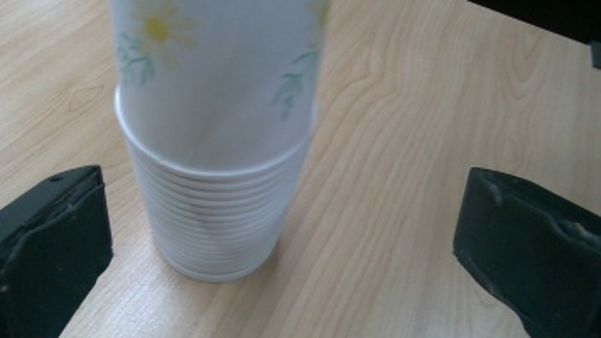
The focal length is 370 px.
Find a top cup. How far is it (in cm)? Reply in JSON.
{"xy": [218, 39], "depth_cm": 8.3}
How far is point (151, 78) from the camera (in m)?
0.10
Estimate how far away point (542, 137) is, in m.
0.29
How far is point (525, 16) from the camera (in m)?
0.42
